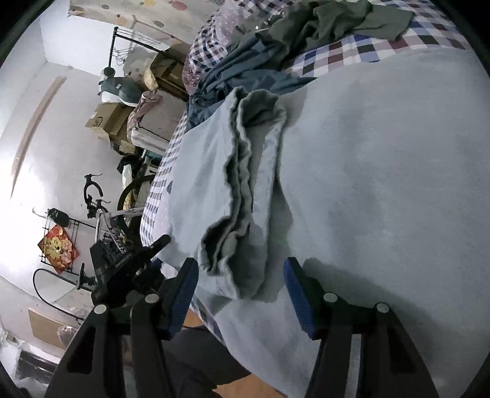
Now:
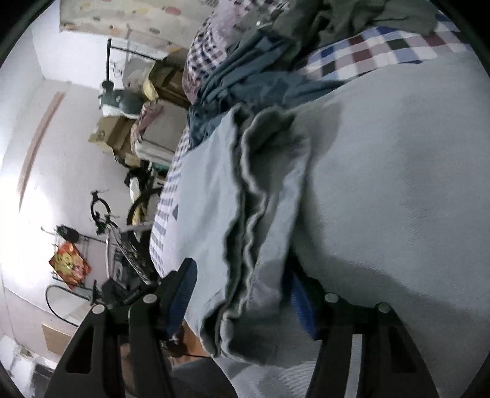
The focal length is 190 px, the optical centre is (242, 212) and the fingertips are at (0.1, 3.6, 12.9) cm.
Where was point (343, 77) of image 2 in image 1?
[317, 75]
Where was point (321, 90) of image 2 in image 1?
[299, 84]
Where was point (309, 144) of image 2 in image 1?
[286, 115]
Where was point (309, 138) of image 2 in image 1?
[286, 111]
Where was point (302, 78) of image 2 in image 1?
[286, 76]
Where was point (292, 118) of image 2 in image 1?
[276, 98]
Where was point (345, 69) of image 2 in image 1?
[321, 68]
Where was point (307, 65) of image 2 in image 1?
[293, 65]
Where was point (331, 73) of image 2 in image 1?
[309, 72]
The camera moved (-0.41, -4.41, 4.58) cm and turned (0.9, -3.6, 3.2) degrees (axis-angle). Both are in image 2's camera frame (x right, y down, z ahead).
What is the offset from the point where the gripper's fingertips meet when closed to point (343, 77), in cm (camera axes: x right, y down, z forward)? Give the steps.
In image 1: (317, 75)
Lens distortion: too large to triangulate
Depth ≈ 13.6 cm
Right of the camera ≈ 10.5 cm
Down from the camera ≈ -13.9 cm
Offset = (right, down, depth) − fingertips = (10.5, -13.9, 13.6) − (0.1, 3.6, 12.9) = (10.4, -17.5, 0.7) cm
Between the fingers? no
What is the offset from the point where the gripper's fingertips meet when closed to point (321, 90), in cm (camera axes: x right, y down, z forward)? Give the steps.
In image 1: (299, 84)
Lens distortion: too large to triangulate
Depth ≈ 15.4 cm
Right of the camera ≈ 8.3 cm
Down from the camera ≈ -12.7 cm
Offset = (right, down, depth) − fingertips = (8.3, -12.7, 15.4) − (0.1, 3.6, 12.9) = (8.2, -16.3, 2.5) cm
Between the fingers? no
